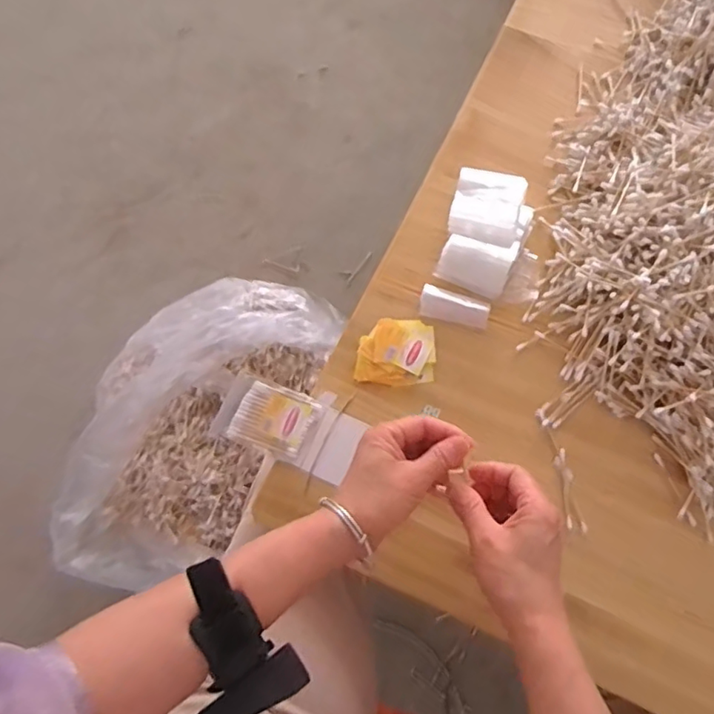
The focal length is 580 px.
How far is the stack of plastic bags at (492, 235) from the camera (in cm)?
57.6
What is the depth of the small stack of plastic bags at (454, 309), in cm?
55.3
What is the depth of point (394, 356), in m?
0.539
